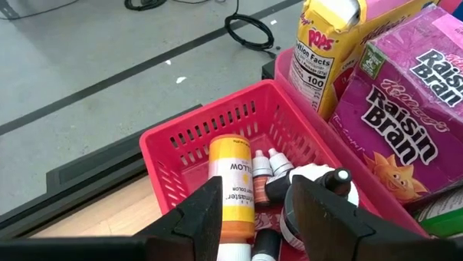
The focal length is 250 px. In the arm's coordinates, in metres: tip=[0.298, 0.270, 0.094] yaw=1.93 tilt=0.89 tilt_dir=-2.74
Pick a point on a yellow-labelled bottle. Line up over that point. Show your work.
Yellow-labelled bottle: pixel (231, 180)
Where the gripper would land: (253, 220)
Gap right in the image ≈ -0.014 m
Gap up in the image ≈ 0.026 m
Image right, in the arm's axes = (cos(yaw), sin(yaw)) = (cos(1.93), sin(1.93)) = (-0.352, 0.936)
Image up, in the arm's axes = (-sin(yaw), cos(yaw)) = (-0.936, -0.352)
Move = gap right * image right + gap up * image up = -0.014 * (-0.352, 0.936) + 0.026 * (-0.936, -0.352) = (-0.019, -0.022) m
New position = tip + move = (0.298, 0.270) + (-0.019, -0.022) = (0.279, 0.248) m
Length of the move = sqrt((-0.019)^2 + (-0.022)^2) = 0.029 m
Lined up to begin with (within 0.02 m)? 0.029 >= 0.02, so no
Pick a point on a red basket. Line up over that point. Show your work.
Red basket: pixel (185, 142)
Where the gripper would land: (253, 220)
Gap right in the image ≈ -0.051 m
Gap up in the image ≈ 0.062 m
Image right, in the arm's axes = (cos(yaw), sin(yaw)) = (cos(1.93), sin(1.93)) = (-0.352, 0.936)
Image up, in the arm's axes = (-sin(yaw), cos(yaw)) = (-0.936, -0.352)
Move = gap right * image right + gap up * image up = -0.051 * (-0.352, 0.936) + 0.062 * (-0.936, -0.352) = (-0.040, -0.070) m
New position = tip + move = (0.298, 0.270) + (-0.040, -0.070) = (0.258, 0.200) m
Length of the move = sqrt((-0.040)^2 + (-0.070)^2) = 0.081 m
Lined up to begin with (within 0.02 m)? 0.081 >= 0.02, so no
